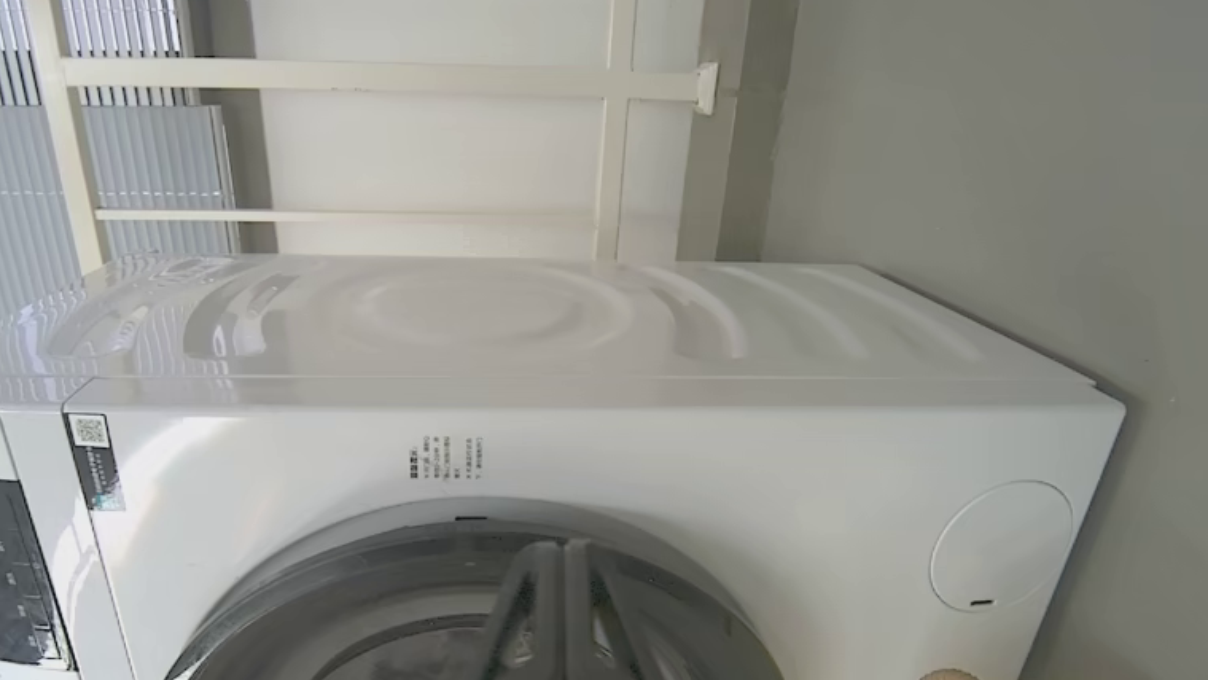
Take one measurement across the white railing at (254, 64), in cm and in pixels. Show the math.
Physical size: about 80.9 cm
Edge pixels: (37, 70), (632, 55)
Size in pixels = sqrt((632 - 37)^2 + (70 - 55)^2) = 595 px
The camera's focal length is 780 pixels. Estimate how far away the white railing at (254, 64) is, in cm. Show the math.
Distance = focal length * physical size / size in pixels = 780 * 80.9 / 595 = 106.1 cm
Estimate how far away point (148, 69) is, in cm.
105.8
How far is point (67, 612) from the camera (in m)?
0.487
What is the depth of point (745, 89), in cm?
106.5
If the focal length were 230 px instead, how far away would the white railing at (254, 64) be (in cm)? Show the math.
Distance = focal length * physical size / size in pixels = 230 * 80.9 / 595 = 31.3 cm
